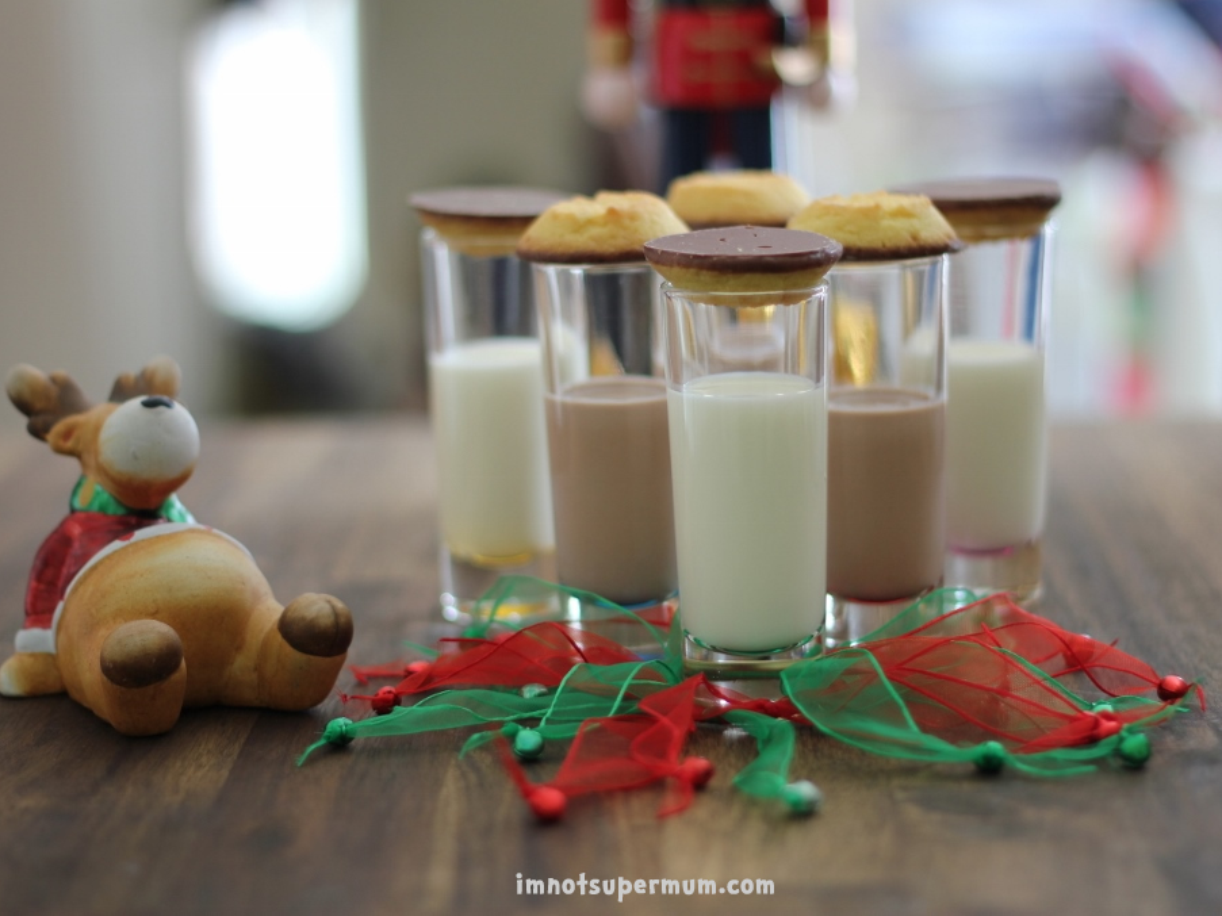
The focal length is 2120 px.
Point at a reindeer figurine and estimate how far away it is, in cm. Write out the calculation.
Pixel: (153, 574)
Edge pixels: (29, 365), (232, 704)
Size in the image = √((232 − 29)² + (704 − 365)²) = 395 px
Physical size ≈ 11.4 cm
Distance from the camera = focal length × physical size / size in the image = 2120 × 11.4 / 395 = 61.2 cm
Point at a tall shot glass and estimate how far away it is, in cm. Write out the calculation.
Pixel: (746, 443)
Edge pixels: (742, 230), (754, 675)
Size in the image = √((754 − 742)² + (675 − 230)²) = 445 px
Physical size ≈ 12.5 cm
Distance from the camera = focal length × physical size / size in the image = 2120 × 12.5 / 445 = 59.6 cm
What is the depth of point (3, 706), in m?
0.630
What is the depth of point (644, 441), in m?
0.647
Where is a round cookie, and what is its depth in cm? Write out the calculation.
Pixel: (744, 261)
Edge pixels: (647, 260), (841, 256)
Size in the image = √((841 − 647)² + (260 − 256)²) = 194 px
Physical size ≈ 5.2 cm
Distance from the camera = focal length × physical size / size in the image = 2120 × 5.2 / 194 = 56.8 cm
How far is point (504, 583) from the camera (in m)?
0.687
